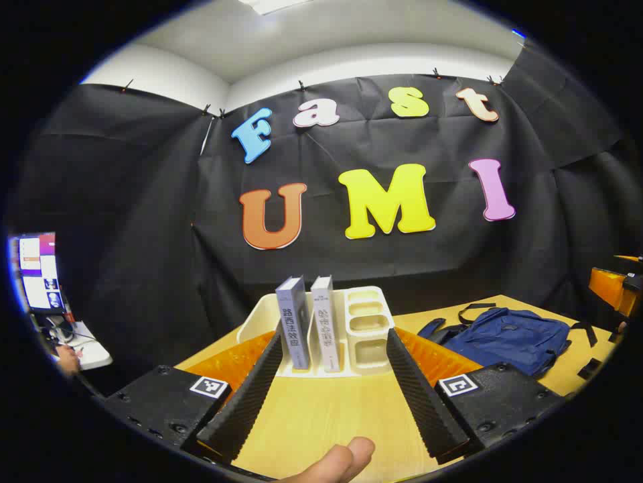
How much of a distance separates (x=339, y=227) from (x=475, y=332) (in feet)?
2.03

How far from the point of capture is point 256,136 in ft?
2.97

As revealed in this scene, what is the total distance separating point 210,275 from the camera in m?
0.88

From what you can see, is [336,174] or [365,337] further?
[336,174]

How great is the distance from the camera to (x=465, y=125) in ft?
2.18

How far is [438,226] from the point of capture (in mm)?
715

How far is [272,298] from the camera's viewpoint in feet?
1.92

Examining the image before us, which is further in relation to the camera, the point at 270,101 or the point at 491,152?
the point at 270,101

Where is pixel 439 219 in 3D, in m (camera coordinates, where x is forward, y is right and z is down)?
(0.718, 0.447, -0.100)

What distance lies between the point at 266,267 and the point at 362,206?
474mm

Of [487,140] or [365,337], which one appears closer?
[365,337]

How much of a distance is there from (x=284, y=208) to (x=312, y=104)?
634 mm

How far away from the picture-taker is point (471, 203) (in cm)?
66.0

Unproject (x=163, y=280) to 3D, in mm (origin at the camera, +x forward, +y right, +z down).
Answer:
(711, -682, 184)

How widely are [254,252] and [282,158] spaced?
1.578 feet

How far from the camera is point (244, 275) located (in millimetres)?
856

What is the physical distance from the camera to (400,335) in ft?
0.42
